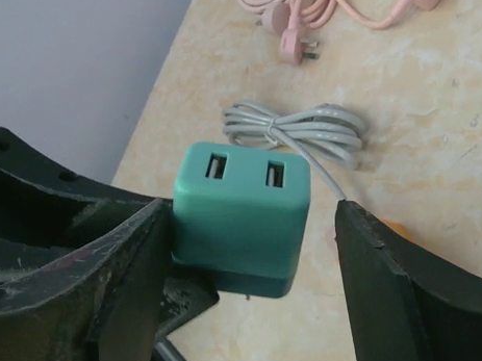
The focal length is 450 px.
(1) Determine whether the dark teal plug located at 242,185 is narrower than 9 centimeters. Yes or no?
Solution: yes
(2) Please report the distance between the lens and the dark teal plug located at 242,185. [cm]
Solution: It's roughly 12.9 centimeters from the lens.
